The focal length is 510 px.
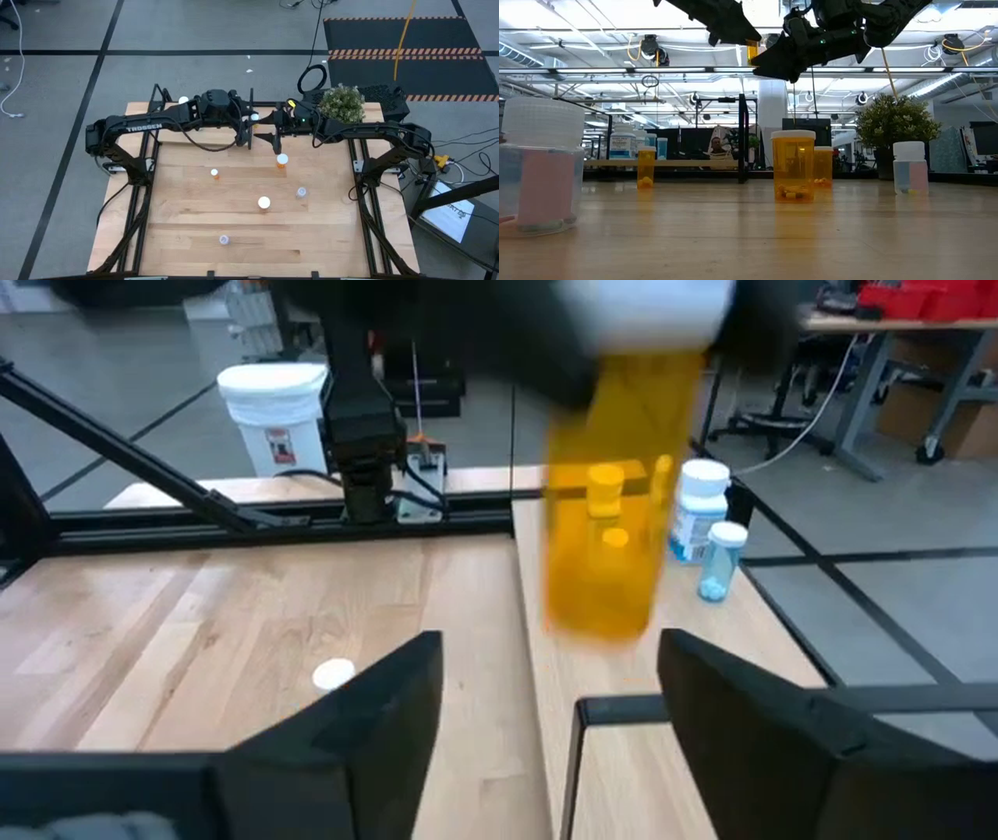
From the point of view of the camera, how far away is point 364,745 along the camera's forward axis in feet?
0.203

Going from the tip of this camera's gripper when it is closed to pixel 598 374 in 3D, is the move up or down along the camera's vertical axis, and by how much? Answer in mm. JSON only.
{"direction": "up", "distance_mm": 43}

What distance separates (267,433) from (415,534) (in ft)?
6.330

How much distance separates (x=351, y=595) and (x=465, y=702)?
0.177 meters

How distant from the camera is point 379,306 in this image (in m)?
0.098

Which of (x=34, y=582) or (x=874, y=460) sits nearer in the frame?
(x=34, y=582)

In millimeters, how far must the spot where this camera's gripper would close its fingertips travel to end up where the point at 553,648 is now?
263

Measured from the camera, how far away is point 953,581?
1886mm

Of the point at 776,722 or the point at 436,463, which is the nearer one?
the point at 776,722

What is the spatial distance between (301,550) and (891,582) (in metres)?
2.147

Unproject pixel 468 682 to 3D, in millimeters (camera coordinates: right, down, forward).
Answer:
(-26, 95, 399)

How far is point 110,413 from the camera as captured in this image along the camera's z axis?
3261 mm

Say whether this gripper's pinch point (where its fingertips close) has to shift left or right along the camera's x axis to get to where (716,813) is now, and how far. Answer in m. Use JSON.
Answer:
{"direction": "right", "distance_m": 0.025}

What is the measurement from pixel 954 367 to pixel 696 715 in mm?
3529

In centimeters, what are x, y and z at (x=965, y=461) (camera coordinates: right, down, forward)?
(260.8, -57.1, 280.5)

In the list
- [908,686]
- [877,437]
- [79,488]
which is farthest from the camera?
[877,437]

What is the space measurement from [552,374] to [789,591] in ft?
6.790

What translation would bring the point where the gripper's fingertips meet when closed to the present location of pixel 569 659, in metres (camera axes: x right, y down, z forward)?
(0.038, 0.050, 0.247)

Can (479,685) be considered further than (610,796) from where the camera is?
Yes

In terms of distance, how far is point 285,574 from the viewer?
0.522 meters

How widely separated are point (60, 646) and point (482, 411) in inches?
129.02

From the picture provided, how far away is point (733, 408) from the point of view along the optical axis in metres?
3.293

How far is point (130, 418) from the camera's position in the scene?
3.164m

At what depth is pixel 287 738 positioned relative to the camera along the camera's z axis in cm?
6.1

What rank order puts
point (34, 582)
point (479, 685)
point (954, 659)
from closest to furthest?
1. point (479, 685)
2. point (34, 582)
3. point (954, 659)

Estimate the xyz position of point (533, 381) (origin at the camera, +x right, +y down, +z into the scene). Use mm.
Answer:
(4, -24, 67)

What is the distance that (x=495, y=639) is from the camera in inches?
17.22
